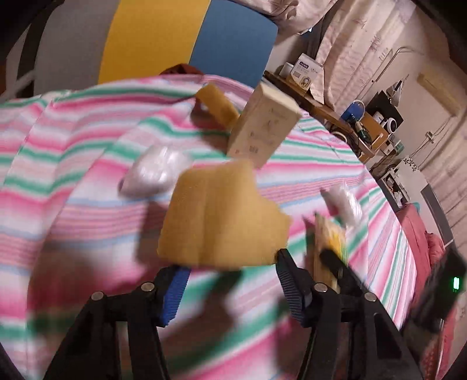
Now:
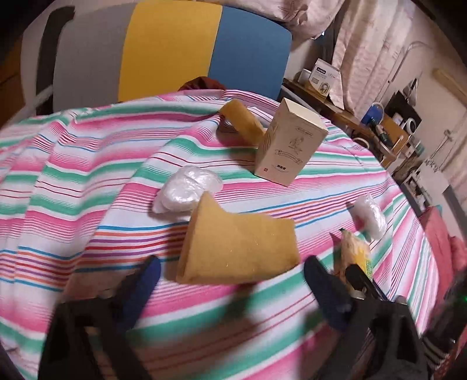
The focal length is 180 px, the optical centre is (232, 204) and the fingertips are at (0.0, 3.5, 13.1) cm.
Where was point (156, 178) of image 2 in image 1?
[127, 156]
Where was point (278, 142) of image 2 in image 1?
[251, 124]
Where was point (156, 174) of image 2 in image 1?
[127, 152]
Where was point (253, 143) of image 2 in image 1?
[227, 126]
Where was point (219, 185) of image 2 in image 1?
[189, 164]
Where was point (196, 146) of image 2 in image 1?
[169, 126]
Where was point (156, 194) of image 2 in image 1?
[126, 172]
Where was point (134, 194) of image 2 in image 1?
[104, 171]
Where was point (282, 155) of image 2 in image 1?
[255, 137]
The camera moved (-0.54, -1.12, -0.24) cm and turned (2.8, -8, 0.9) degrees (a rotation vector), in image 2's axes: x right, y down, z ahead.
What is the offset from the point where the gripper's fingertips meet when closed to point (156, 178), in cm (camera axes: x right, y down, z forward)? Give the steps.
Same point in image 1: (127, 156)
Lens distortion: too large to triangulate
Estimated depth ≈ 15.7 cm
Right of the camera ≈ -7.1 cm
Down from the camera ≈ -2.4 cm
From the fingertips = (right, down, depth) − fingertips = (-7.1, -2.4, 15.7) − (0.0, 3.5, 13.1) = (-7.1, -5.9, 2.6) cm
Would the fingertips close on that exact spot? no
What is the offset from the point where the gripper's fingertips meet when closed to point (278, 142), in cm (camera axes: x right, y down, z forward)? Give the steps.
Same point in image 1: (251, 124)
Lens distortion: too large to triangulate
Estimated depth ≈ 18.3 cm
Right of the camera ≈ 5.1 cm
Down from the camera ≈ -6.7 cm
From the fingertips = (right, down, depth) − fingertips = (5.1, -6.7, 18.3) − (0.0, 3.5, 13.1) = (5.1, -10.2, 5.2) cm
Would the fingertips close on that exact spot? no
